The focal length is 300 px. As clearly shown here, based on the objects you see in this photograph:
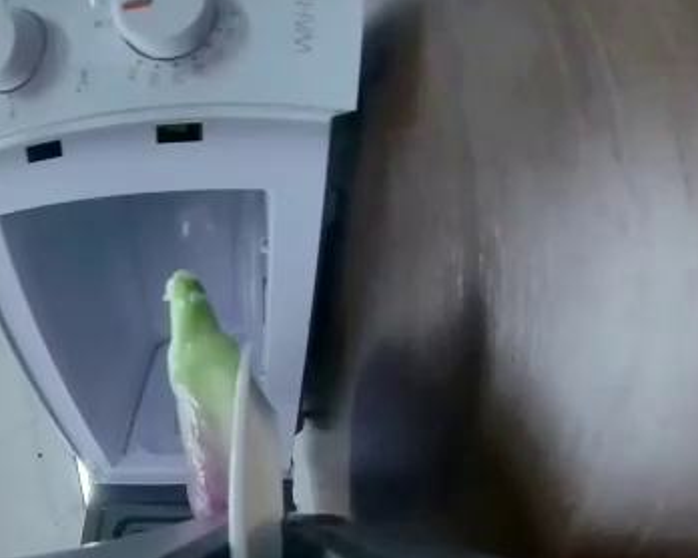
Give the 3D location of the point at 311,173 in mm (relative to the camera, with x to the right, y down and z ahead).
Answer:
(-19, -60, 174)

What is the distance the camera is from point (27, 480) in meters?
1.585

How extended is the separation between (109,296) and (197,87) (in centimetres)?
29.5

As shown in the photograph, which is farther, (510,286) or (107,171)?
(107,171)

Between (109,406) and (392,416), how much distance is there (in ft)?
0.985

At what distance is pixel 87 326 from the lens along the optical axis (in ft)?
0.724

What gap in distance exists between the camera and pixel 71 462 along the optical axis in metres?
2.166

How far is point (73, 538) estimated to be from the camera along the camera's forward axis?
184.8 cm

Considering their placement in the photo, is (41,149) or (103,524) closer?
(41,149)

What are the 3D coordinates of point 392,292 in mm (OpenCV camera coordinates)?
(19, 5, 138)

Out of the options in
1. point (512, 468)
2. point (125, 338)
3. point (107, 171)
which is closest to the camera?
point (512, 468)

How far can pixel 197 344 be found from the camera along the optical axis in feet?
0.304

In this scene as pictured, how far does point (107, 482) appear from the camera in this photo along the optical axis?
20.6cm

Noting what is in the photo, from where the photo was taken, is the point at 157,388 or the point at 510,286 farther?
the point at 157,388

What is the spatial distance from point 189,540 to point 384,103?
0.183 metres

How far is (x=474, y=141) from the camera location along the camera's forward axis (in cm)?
9.1

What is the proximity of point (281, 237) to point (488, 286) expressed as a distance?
12.9 centimetres

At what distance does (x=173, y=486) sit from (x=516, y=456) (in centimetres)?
32.5

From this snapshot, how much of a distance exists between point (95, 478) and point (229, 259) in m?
0.352

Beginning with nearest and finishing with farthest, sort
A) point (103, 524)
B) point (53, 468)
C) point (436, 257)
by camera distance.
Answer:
1. point (436, 257)
2. point (103, 524)
3. point (53, 468)

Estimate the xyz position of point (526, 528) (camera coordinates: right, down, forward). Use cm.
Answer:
(4.9, 5.7, 5.7)

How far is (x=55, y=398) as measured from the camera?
16.4cm

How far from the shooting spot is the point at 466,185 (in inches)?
3.74
